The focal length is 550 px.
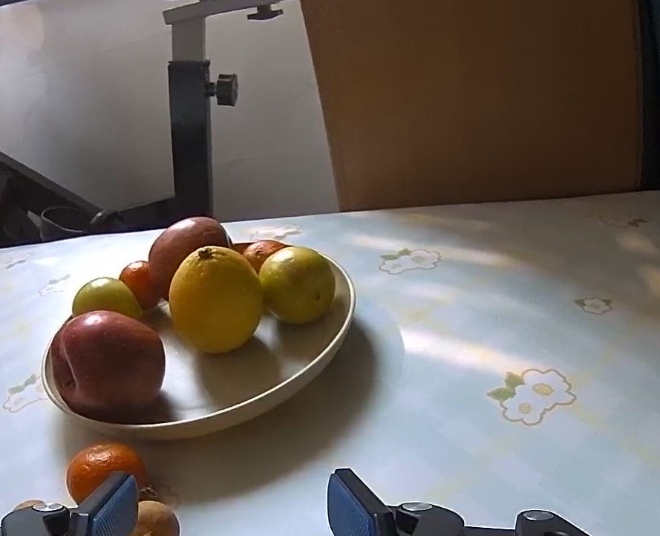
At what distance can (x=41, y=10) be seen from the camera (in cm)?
101.6

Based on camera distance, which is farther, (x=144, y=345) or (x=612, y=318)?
(x=612, y=318)

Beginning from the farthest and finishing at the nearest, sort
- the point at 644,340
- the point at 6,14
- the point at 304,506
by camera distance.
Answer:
the point at 6,14, the point at 644,340, the point at 304,506

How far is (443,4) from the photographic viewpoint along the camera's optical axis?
0.444 meters

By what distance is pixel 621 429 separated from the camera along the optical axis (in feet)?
0.765

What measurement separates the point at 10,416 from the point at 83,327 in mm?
108

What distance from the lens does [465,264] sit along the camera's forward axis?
0.390 metres

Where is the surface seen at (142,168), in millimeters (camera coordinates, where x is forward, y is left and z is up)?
(1184, 412, 233)

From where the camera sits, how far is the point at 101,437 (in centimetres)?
27.6

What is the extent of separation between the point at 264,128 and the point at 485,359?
3.030ft

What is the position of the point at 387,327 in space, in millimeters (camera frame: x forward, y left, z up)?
(334, -35, -35)

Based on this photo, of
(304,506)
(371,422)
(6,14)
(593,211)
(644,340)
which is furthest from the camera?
(6,14)

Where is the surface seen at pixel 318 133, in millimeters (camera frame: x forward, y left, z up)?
(1123, 18, 278)

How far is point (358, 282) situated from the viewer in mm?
386

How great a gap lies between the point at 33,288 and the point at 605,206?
53.3 cm

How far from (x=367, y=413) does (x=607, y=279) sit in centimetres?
20.2

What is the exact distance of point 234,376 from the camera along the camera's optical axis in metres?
0.305

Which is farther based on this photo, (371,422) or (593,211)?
(593,211)

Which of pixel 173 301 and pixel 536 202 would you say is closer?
pixel 173 301

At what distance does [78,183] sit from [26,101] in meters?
0.244

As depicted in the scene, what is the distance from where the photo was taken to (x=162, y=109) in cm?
111.8

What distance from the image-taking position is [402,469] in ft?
0.768

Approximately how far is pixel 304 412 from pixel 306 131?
3.016ft
